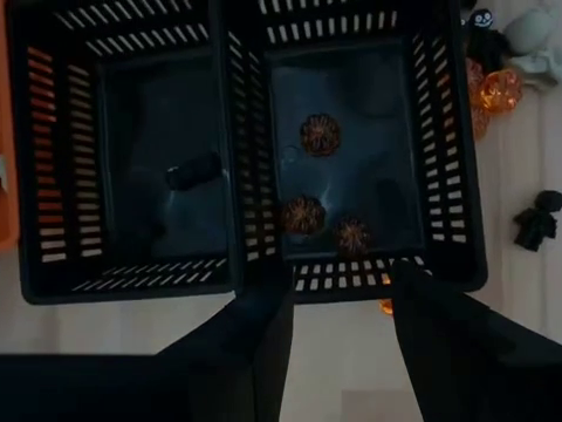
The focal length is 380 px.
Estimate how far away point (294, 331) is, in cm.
22.8
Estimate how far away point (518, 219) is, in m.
0.215
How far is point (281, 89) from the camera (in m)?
0.230
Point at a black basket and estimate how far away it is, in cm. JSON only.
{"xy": [356, 60], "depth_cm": 22.6}
